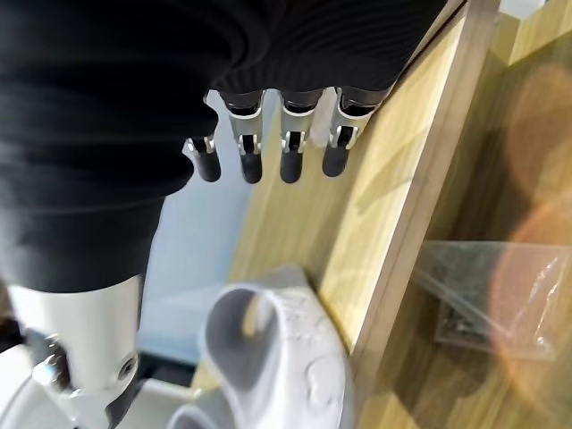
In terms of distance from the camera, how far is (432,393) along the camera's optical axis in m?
0.294

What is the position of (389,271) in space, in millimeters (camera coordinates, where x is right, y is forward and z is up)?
(51, 123, -19)

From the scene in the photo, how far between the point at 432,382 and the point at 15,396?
38.5 centimetres

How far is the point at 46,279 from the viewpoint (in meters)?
0.062

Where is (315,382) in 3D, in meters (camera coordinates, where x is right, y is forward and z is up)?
(0.017, 0.114, -0.063)

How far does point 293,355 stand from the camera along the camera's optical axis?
0.121 metres

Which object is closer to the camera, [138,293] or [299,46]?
[299,46]

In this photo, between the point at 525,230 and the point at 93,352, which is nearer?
the point at 93,352

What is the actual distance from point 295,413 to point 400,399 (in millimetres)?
293

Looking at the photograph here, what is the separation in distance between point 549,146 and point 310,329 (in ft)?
0.930

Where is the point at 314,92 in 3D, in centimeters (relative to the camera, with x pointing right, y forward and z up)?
(1.4, 9.5, 4.6)

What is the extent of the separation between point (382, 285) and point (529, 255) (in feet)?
0.629

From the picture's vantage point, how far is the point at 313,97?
105 mm

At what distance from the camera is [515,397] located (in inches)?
8.63

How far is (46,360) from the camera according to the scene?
0.253 feet

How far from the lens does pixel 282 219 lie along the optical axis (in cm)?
31.2

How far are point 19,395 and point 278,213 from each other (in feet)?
0.919

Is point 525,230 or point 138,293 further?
point 525,230

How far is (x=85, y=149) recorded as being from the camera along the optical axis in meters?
0.050

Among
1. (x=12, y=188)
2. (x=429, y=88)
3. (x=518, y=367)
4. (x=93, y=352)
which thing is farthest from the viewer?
(x=518, y=367)

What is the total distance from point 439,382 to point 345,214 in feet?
0.752

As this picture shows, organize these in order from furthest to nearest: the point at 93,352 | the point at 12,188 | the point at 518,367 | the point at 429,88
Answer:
the point at 518,367 > the point at 429,88 > the point at 93,352 > the point at 12,188

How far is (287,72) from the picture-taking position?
0.070m
